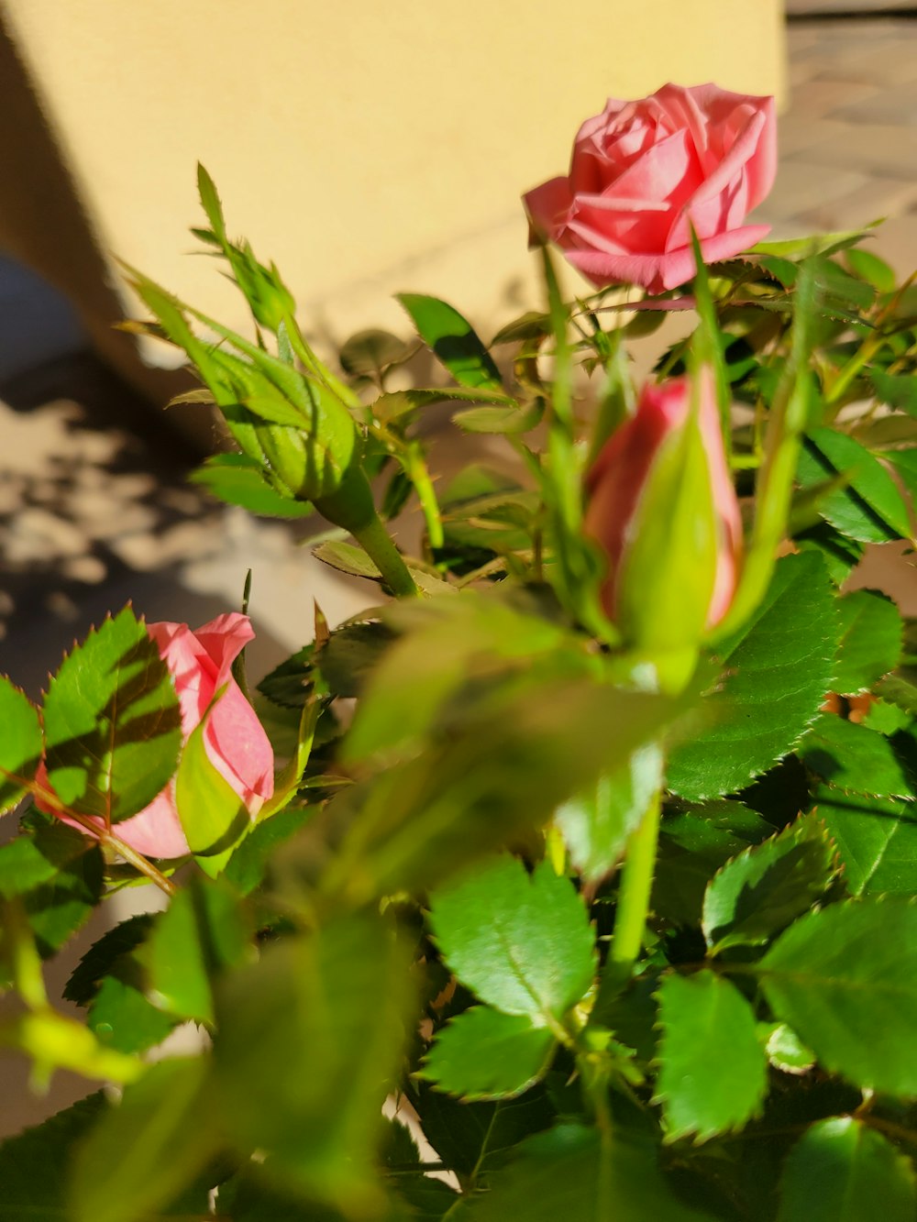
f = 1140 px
### Find the true width of the open pink rose bloom at pixel (660, 184).
around 1.7 inches

### Test: the green leaf at pixel (475, 782) width greater than 1.6 inches?
no

### need width of the pink rose bud at pixel (667, 517)
around 0.5 inches

### Quick one: the open pink rose bloom at pixel (660, 184) or the green leaf at pixel (475, 782), which is farther out from the camera?
the open pink rose bloom

